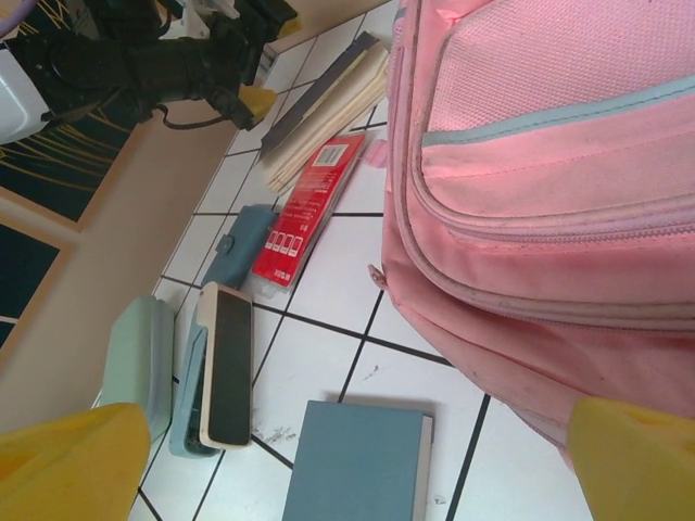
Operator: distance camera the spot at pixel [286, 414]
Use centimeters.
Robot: 32.1 cm
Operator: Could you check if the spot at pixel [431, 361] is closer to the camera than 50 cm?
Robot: yes
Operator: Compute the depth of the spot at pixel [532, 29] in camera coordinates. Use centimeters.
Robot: 21.2 cm
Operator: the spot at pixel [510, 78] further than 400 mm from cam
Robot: no
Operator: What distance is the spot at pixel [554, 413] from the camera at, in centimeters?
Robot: 15.4 cm
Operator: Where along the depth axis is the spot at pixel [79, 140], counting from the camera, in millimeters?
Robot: 590 mm
